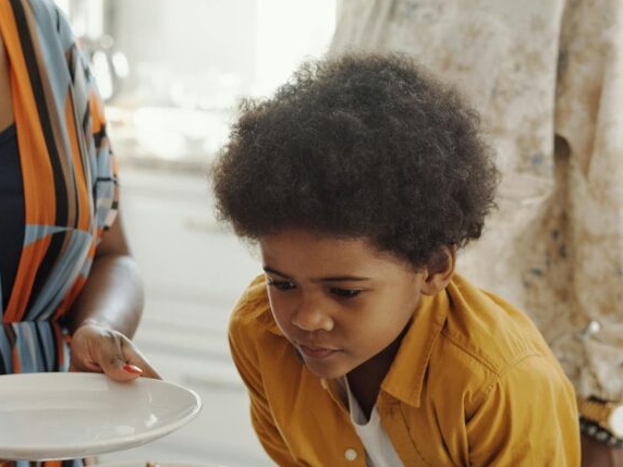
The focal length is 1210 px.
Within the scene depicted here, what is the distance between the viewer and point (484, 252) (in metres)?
1.90

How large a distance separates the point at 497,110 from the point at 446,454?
25.6 inches

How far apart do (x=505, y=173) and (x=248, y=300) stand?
1.70 ft

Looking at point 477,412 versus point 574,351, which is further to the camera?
point 574,351

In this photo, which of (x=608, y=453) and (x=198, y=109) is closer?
(x=608, y=453)

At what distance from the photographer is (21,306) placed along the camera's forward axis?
1.59 meters

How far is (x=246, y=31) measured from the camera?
4442 mm

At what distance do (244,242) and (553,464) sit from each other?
440 mm

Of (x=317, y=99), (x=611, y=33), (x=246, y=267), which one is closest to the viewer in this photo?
(x=317, y=99)

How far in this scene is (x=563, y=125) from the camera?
74.0 inches

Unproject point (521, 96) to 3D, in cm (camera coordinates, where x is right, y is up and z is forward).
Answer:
(32, 21, 184)

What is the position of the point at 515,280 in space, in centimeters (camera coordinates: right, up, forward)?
(33, -8, 193)

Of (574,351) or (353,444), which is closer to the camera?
(353,444)

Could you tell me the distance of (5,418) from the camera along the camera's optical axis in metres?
1.32

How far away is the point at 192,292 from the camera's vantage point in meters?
3.87

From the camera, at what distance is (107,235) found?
5.72 ft

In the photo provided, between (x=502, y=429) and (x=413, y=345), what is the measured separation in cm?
14

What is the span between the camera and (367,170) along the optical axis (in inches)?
51.1

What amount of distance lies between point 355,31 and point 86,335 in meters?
0.84

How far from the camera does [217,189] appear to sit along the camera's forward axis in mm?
1426

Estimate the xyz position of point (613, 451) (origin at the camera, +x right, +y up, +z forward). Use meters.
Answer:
(0.47, -0.34, 1.88)

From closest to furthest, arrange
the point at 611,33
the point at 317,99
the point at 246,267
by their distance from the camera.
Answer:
the point at 317,99
the point at 611,33
the point at 246,267

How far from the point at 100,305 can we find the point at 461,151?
0.54m
